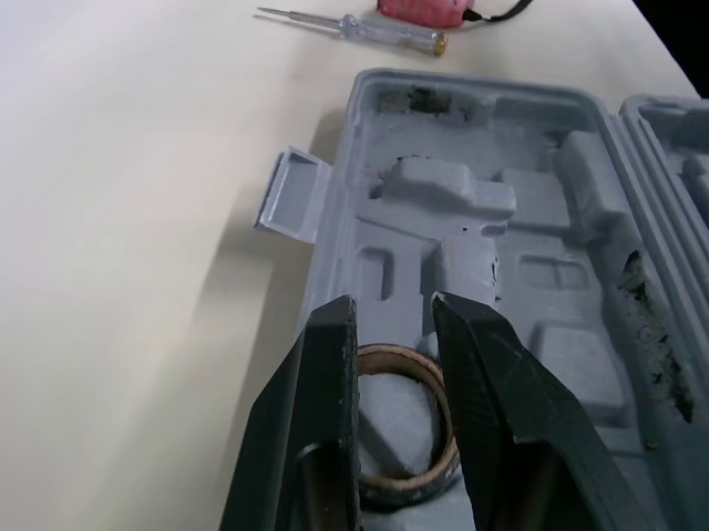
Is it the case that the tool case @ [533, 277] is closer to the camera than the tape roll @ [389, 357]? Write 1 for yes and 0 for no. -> 0
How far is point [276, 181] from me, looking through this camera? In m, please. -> around 0.154 m
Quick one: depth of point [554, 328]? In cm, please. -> around 14.0 cm
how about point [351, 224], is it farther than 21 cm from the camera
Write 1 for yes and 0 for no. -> 0
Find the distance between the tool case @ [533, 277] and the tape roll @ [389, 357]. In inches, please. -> around 2.6 in
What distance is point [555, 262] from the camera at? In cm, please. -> around 15.9 cm
